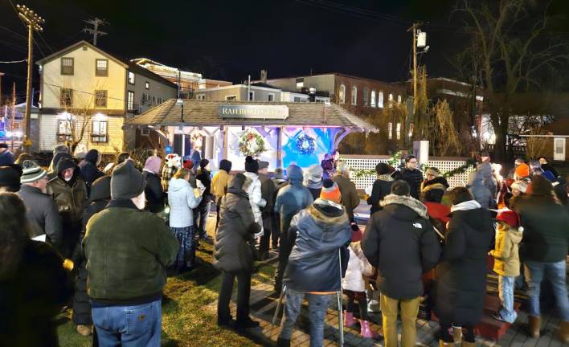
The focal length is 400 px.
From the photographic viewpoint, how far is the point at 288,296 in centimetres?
406

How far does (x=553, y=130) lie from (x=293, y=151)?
30.7m

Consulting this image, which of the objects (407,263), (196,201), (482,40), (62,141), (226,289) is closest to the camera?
(407,263)

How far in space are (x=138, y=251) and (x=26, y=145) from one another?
22640 millimetres

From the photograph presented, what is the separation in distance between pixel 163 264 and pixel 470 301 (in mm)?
2964

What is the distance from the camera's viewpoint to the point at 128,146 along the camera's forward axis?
3581cm

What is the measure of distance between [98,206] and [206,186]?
13.9ft

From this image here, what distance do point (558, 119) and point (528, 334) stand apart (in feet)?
126

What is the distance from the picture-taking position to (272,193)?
24.4 ft

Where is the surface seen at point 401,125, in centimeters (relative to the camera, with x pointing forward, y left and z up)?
(2806, -830, 340)

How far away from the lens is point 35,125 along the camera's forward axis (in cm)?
3528

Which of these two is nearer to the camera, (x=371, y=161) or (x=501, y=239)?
(x=501, y=239)

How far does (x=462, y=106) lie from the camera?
3244 cm

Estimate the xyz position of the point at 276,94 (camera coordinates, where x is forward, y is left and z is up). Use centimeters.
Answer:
(4025, 86, 806)

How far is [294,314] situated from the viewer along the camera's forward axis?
4.03m

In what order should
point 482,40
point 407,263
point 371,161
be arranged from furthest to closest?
point 482,40 > point 371,161 > point 407,263

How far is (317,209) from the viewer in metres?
3.91

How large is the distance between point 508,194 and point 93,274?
6.15 metres

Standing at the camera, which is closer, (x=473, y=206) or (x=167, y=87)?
(x=473, y=206)

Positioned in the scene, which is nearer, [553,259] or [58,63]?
[553,259]

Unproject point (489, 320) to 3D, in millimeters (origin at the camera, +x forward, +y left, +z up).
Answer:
(4777, -2483, -1783)

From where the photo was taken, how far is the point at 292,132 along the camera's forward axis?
53.3 ft

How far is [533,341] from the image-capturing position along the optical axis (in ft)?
15.4
